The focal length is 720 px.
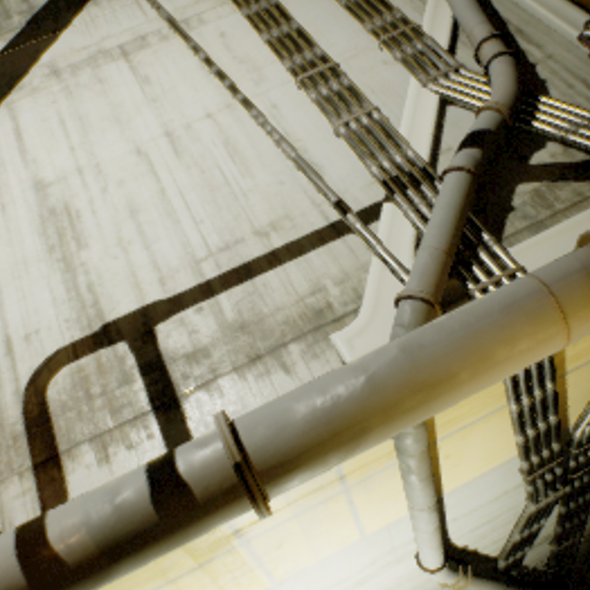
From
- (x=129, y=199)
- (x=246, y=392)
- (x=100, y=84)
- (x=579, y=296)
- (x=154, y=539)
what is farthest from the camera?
(x=100, y=84)

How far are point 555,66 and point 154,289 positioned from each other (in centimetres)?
401

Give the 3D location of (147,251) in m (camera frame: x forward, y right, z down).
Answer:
(5.91, -1.19, -0.36)

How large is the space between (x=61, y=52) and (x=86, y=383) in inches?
183

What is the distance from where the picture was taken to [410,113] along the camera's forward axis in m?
6.15

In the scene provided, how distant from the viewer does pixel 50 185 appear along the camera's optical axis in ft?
22.0

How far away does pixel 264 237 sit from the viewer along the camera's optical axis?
573cm

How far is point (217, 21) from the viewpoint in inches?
313

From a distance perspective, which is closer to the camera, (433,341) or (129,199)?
(433,341)

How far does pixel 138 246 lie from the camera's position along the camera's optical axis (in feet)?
19.6

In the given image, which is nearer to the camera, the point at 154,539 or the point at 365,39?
the point at 154,539

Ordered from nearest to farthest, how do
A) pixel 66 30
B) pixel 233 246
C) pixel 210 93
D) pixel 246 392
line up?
pixel 246 392 < pixel 233 246 < pixel 210 93 < pixel 66 30

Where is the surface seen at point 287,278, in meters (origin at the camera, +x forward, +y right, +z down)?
(5.41, -0.05, -0.13)

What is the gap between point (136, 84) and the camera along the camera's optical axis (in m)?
7.48

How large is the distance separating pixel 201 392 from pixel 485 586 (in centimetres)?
503

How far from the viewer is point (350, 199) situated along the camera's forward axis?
5.80 meters

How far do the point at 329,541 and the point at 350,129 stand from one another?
3.55 m

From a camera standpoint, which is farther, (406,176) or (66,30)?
(66,30)

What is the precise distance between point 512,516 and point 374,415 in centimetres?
458

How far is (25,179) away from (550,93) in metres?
4.82

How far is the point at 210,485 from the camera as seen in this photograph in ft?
12.8

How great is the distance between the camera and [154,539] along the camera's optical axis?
153 inches

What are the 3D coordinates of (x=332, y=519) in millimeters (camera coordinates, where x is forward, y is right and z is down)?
(5932, 315, 1835)
